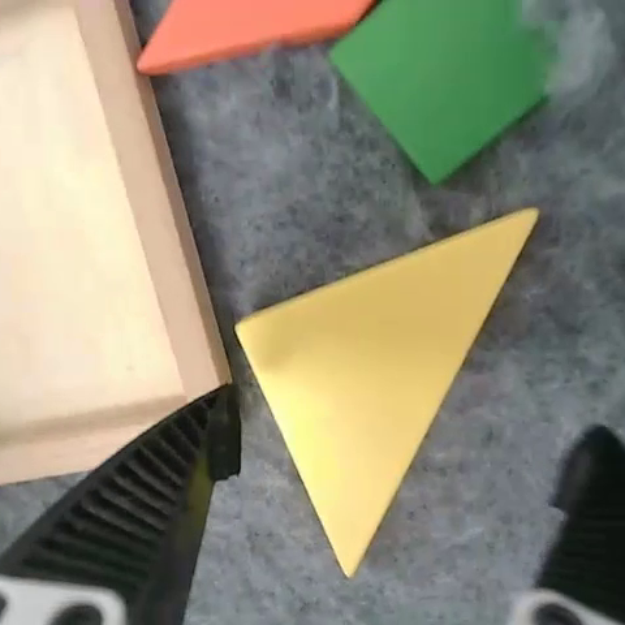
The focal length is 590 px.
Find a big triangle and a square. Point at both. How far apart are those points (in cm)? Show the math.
Big triangle: at (376, 376), depth ≈ 13.2 cm
Square: at (440, 78), depth ≈ 11.7 cm
Difference in the image plane ≈ 6.2 cm
Depth difference = 13.2 - 11.7 = 1.5 cm
Straight-line distance = √(difference in the image plane² + depth difference²) = √(6.2² + 1.5²) = 6.4 cm
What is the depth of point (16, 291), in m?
0.155
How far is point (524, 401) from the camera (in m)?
0.135
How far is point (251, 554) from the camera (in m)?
0.159
